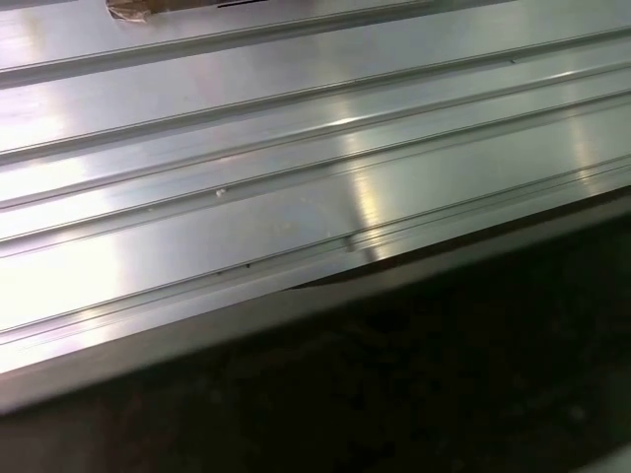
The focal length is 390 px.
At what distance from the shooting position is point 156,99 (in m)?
0.190

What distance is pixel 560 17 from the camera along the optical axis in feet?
0.778

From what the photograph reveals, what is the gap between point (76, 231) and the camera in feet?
0.617

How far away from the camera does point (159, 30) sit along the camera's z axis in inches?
7.52

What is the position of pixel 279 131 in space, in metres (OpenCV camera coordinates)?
(-0.018, -0.057, 0.203)

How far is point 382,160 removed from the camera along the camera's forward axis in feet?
0.733

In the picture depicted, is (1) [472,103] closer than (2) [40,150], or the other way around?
(2) [40,150]

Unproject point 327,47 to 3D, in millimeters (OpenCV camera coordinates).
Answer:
(7, -104, 208)

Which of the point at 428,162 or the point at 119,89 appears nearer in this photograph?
the point at 119,89

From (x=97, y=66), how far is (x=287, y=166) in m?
0.103

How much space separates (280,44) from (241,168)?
7.0cm

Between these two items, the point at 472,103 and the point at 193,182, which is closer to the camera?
the point at 193,182

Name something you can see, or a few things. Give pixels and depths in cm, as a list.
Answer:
- ribbed metal table (296, 147): 20.6 cm

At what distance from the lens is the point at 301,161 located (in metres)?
0.207

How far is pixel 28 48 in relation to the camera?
0.591 ft

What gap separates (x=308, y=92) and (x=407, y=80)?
0.059 m

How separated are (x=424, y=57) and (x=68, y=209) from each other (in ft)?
0.667

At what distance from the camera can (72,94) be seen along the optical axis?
184mm
